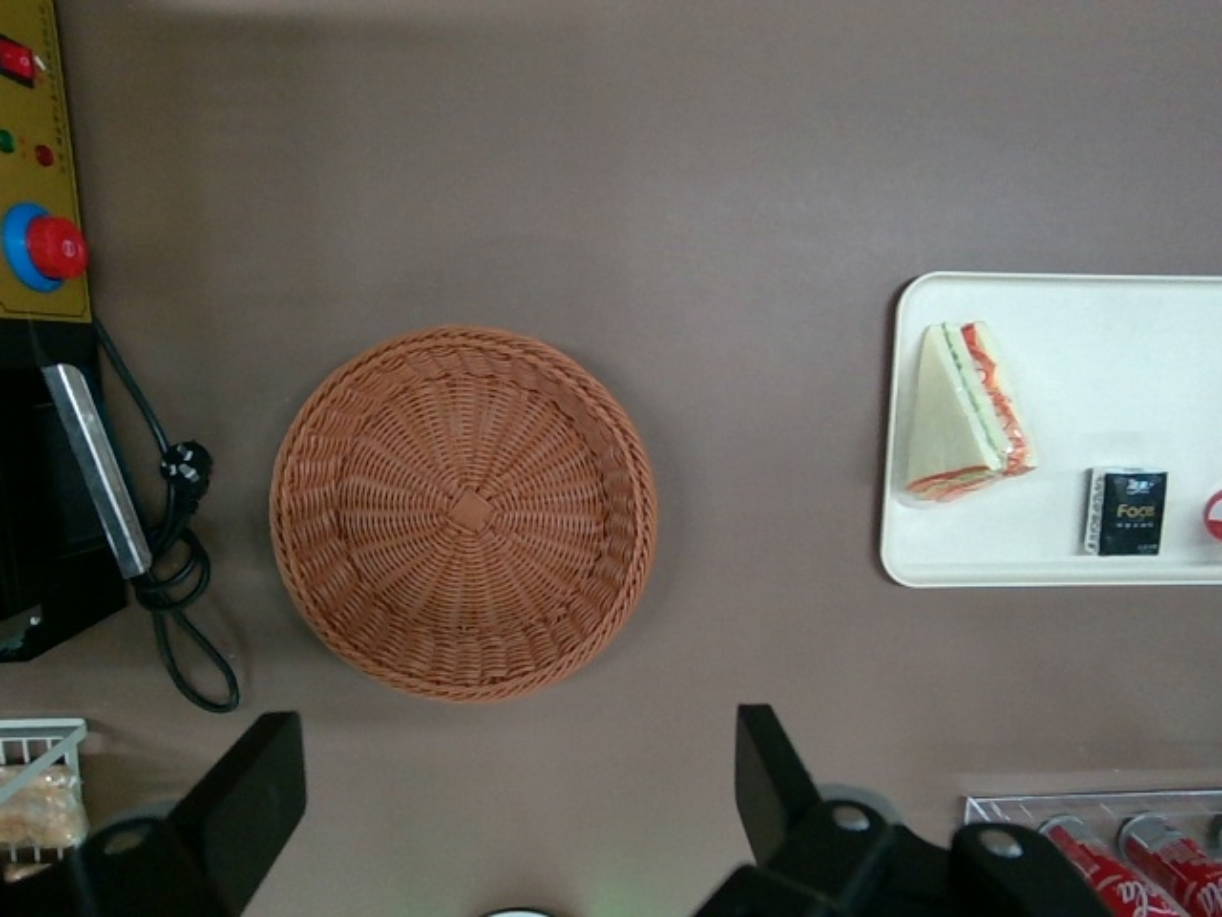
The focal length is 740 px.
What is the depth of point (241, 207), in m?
0.572
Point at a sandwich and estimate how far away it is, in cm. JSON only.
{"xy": [969, 444], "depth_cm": 55.6}
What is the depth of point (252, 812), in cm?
11.9
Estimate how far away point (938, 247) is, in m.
0.602
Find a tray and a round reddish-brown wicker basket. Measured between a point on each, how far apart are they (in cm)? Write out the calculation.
Tray: pixel (1114, 367), depth ≈ 62.6 cm
Round reddish-brown wicker basket: pixel (464, 505), depth ≈ 60.6 cm
Difference across the image ≈ 56.0 cm
Depth difference = 62.6 - 60.6 = 2.0 cm
Straight-line distance = √(difference across the image² + depth difference²) = √(56.0² + 2.0²) = 56.0 cm
